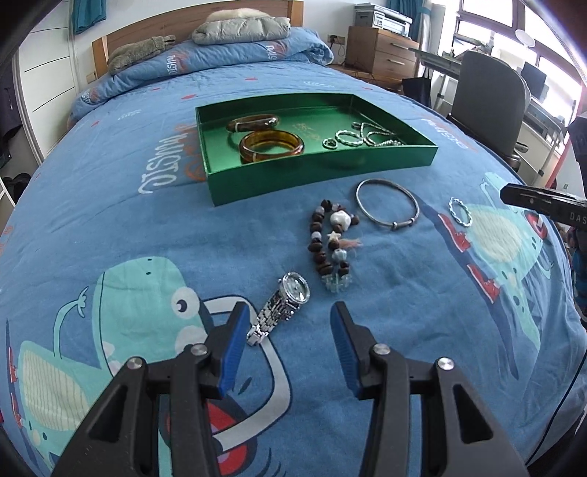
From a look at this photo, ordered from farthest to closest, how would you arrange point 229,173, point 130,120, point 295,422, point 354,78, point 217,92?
point 354,78 → point 217,92 → point 130,120 → point 229,173 → point 295,422

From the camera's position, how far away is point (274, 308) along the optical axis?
0.146 metres

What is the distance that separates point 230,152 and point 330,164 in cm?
12.5

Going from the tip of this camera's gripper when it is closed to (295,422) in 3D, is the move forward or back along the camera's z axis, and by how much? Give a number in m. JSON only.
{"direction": "back", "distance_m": 0.026}

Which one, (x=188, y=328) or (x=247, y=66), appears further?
(x=247, y=66)

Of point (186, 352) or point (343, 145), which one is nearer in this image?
point (186, 352)

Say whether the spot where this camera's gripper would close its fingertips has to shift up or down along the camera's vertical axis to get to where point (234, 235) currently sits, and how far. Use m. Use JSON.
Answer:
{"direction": "up", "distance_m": 0.044}

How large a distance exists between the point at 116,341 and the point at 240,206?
0.513 ft

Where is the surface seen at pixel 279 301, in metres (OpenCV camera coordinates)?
(-0.007, 0.036, 0.147)

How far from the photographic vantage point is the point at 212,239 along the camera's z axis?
0.175m

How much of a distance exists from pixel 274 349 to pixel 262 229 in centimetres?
9.5

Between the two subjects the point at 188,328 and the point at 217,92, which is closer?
the point at 188,328

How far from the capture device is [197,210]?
0.191 meters

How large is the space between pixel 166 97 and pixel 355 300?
723 mm

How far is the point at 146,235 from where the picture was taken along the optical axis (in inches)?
6.82

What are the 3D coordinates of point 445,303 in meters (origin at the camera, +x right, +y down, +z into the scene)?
(0.126, 0.046, 0.149)

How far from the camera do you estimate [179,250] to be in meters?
0.167

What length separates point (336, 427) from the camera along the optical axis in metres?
0.102

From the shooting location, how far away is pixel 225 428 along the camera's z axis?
0.099 metres

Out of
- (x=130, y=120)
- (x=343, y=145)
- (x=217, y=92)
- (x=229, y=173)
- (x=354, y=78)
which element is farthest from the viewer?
(x=354, y=78)

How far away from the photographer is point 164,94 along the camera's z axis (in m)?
0.532

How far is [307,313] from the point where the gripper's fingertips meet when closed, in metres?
0.023

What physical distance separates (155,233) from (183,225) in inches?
1.12

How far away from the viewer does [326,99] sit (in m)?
0.351

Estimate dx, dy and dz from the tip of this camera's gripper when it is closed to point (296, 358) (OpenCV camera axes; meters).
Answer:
(0.004, 0.035, -0.001)

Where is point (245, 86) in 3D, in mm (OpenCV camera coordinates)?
(-121, -437, 493)

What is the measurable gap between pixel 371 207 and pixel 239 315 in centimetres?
15.8
